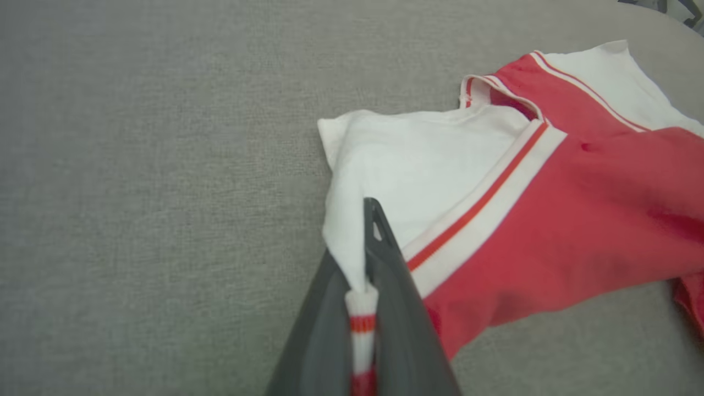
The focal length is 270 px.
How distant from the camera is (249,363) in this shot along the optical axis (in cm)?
11.2

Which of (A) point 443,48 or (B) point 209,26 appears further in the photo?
(A) point 443,48

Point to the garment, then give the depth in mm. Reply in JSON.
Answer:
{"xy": [577, 220], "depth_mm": 133}

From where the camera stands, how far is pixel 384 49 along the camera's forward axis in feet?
0.70

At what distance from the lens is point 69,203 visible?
12.8 cm

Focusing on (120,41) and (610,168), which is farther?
(120,41)

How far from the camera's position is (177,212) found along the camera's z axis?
0.436ft

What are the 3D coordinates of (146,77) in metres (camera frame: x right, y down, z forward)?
(-0.133, -0.072, 0.170)

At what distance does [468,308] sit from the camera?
0.386ft

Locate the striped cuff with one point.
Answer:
(360, 313)

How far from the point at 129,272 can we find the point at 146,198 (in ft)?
0.12

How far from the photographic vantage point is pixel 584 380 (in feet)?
0.42

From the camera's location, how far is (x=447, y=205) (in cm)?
13.4

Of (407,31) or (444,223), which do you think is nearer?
(444,223)

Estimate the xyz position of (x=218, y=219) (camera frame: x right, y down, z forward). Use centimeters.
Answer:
(-6.7, 1.5, 13.4)

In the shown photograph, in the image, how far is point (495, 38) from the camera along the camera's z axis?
248mm

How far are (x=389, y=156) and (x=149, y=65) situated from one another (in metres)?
0.17

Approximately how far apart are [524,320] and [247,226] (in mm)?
150

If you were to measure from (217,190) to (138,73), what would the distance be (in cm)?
10.7
